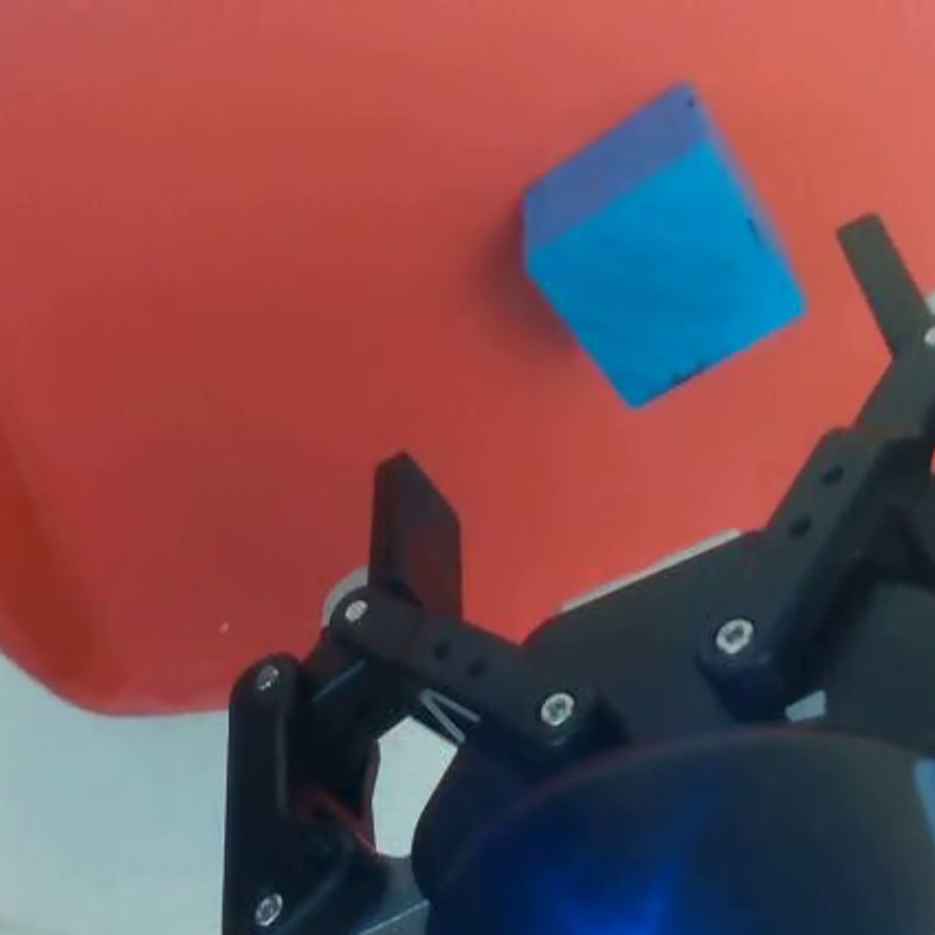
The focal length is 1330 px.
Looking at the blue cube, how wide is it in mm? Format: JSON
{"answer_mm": 52}
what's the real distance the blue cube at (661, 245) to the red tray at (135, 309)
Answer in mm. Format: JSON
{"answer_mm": 153}
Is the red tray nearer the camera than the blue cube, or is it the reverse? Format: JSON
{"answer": "blue cube"}
